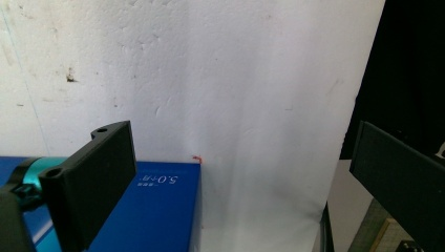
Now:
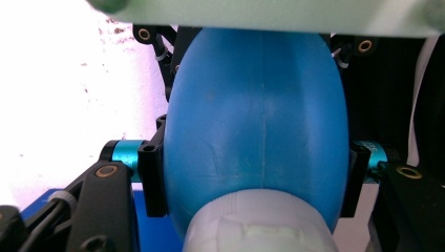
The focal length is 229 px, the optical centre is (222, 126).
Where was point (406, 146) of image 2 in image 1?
out of view
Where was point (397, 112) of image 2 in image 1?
out of view
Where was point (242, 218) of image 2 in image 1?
out of view
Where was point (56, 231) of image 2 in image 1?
out of view
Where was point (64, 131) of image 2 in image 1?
out of view
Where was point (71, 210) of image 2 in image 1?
out of view
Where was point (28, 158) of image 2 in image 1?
out of view
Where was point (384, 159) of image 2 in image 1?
on the gripper
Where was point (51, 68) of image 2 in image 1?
out of view
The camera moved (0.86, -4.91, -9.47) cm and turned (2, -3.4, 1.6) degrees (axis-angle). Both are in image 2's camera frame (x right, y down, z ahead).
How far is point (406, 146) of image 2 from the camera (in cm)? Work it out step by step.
Same point in image 1: out of view, so can't triangulate
Estimated depth ≈ 34.2 cm
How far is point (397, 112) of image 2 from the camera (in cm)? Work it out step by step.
Same point in image 1: out of view, so can't triangulate
Estimated depth ≈ 32.4 cm
